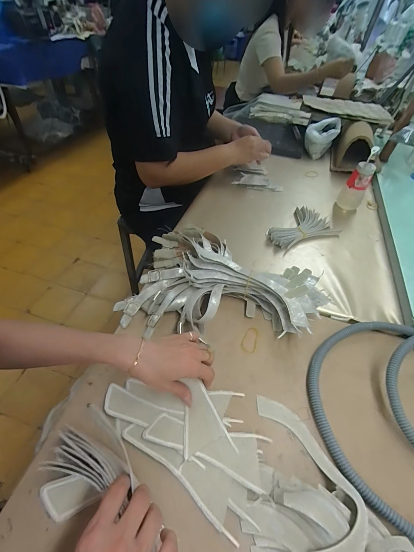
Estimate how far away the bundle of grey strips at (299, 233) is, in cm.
69.7
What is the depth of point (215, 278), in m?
0.497
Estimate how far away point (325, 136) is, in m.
0.940
